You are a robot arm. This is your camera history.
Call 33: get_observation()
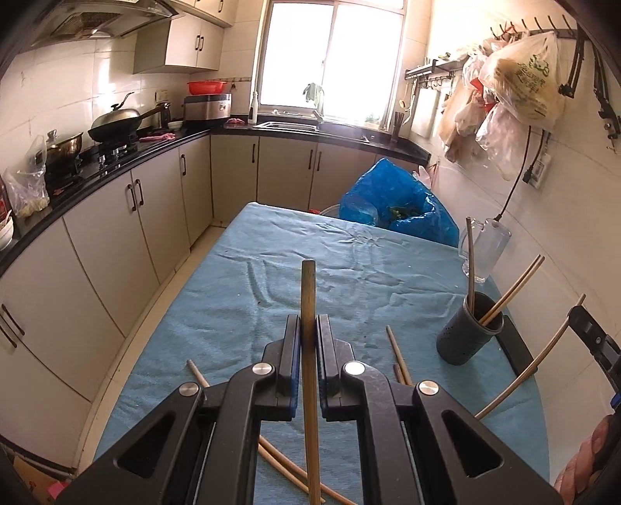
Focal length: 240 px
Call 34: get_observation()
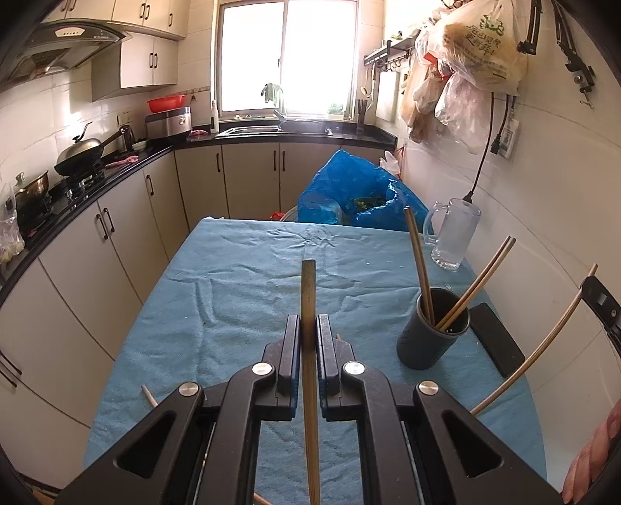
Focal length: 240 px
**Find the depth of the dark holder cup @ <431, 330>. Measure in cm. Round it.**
Along the camera's viewing axis, the dark holder cup @ <431, 330> is 25 cm out.

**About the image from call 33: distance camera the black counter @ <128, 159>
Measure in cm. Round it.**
In camera coordinates, the black counter @ <128, 159> has a depth of 76 cm.

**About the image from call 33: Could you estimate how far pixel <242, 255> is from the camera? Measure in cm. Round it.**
The depth of pixel <242, 255> is 45 cm.

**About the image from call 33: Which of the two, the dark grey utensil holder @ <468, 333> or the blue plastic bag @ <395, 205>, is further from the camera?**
Between the blue plastic bag @ <395, 205> and the dark grey utensil holder @ <468, 333>, the one that lies farther from the camera is the blue plastic bag.

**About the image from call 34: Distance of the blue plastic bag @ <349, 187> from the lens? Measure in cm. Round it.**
Relative to the camera, the blue plastic bag @ <349, 187> sits at a depth of 81 cm.

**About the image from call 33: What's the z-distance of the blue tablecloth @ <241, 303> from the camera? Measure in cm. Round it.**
The z-distance from the camera to the blue tablecloth @ <241, 303> is 36 cm.

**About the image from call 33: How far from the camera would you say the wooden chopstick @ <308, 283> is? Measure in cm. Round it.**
Looking through the camera, the wooden chopstick @ <308, 283> is about 13 cm away.

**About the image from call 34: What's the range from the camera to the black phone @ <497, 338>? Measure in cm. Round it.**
The distance from the camera to the black phone @ <497, 338> is 33 cm.

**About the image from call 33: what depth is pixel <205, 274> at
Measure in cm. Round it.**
Judging by eye, pixel <205, 274> is 40 cm from the camera.

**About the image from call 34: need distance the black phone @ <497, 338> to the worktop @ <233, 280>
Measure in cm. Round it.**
The straight-line distance between the black phone @ <497, 338> and the worktop @ <233, 280> is 52 cm.

